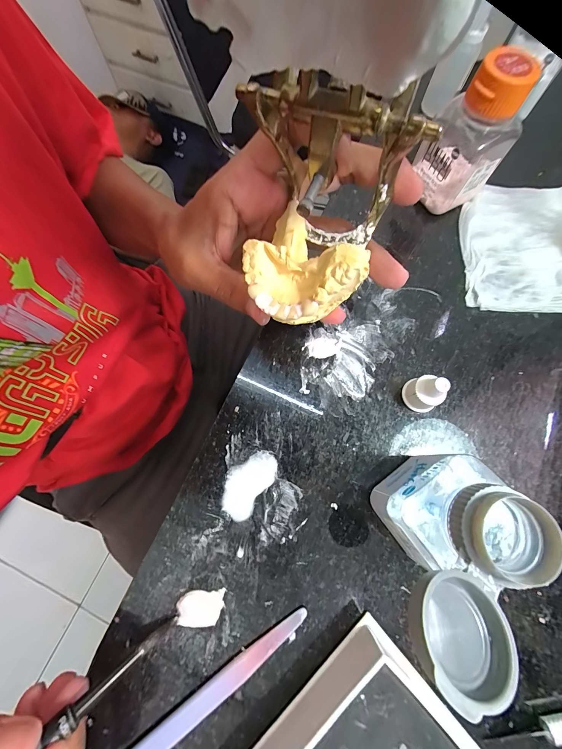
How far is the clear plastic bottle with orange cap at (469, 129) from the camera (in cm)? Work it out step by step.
Endpoints: (535, 56), (423, 206)
Actual span ≈ 11.7 cm
Span in pixels = √((535 − 423)² + (206 − 56)²) = 187 px
Focal length ≈ 280 px
Depth = focal length × actual span ÷ span in pixels = 280 × 11.7 ÷ 187 = 17.5 cm
